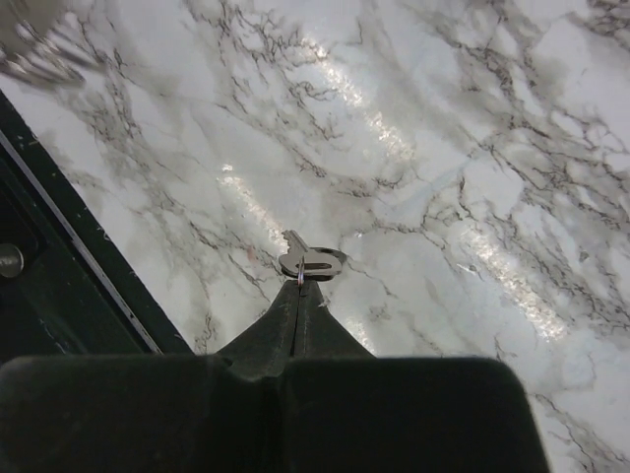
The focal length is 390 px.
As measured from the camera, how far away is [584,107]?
0.245m

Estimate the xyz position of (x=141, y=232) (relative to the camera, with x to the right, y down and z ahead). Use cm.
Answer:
(-14.4, -0.5, 31.4)

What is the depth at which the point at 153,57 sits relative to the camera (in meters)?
0.300

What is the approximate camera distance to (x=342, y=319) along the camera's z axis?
28.8 cm

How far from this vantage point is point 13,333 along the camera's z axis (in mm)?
343

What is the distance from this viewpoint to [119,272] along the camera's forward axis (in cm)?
32.4

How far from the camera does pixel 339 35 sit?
0.889 feet

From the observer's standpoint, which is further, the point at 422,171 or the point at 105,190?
the point at 105,190

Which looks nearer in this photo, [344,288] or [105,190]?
[344,288]

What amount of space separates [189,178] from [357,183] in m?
0.132

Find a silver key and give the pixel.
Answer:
(311, 263)

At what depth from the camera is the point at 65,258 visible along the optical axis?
1.089ft

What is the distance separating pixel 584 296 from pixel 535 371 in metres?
0.060

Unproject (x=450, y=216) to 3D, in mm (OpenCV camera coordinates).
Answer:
(92, -15, 267)

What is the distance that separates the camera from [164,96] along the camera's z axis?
300 millimetres

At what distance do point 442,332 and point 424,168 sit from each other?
0.381ft

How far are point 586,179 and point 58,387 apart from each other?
0.297m
